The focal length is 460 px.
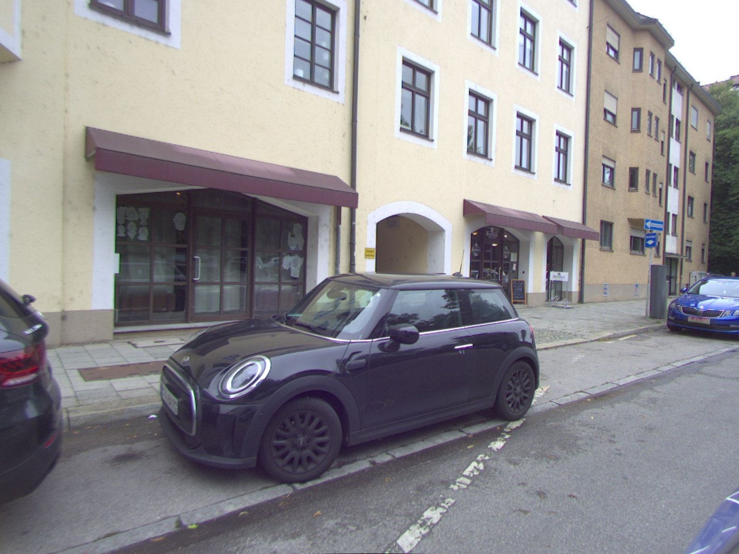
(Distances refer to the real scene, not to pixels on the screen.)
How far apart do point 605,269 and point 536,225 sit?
299 inches

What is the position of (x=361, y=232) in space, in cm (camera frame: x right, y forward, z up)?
(-18, 1087, 101)

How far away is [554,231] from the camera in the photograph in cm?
1529

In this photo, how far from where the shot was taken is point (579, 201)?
18.3 metres

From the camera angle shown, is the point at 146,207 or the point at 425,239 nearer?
the point at 146,207

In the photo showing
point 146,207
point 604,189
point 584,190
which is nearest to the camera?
point 146,207

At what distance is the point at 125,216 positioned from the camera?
26.0 feet

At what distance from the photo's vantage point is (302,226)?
10.5 metres

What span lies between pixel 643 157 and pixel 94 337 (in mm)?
23617

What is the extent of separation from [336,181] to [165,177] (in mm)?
3588

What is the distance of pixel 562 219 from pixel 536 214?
2.03 m

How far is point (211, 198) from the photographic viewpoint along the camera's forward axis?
924 cm

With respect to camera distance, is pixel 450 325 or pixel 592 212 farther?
pixel 592 212

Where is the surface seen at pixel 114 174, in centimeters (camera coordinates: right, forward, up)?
(-411, 741, 159)

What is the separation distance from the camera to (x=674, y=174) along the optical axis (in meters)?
26.8

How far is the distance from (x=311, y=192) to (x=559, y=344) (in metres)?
5.68

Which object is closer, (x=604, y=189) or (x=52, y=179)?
(x=52, y=179)

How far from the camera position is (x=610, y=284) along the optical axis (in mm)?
20536

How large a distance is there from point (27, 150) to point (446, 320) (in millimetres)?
6381

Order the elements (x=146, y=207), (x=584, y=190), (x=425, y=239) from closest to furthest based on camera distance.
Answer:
(x=146, y=207), (x=425, y=239), (x=584, y=190)

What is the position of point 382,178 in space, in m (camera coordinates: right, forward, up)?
(0.33, 11.20, 2.32)

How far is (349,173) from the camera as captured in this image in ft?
34.5

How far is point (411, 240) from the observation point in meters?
13.9
